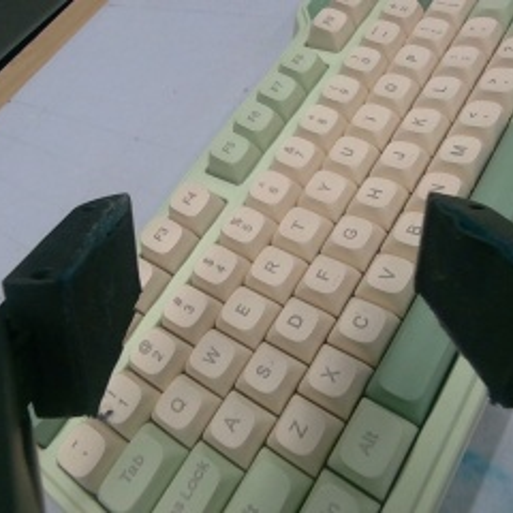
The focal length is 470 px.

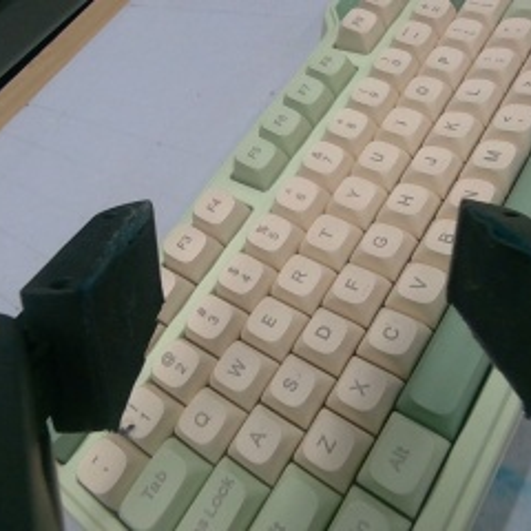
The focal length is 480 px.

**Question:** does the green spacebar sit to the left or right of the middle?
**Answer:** Right

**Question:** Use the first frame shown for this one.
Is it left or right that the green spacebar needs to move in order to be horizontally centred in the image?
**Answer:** Left

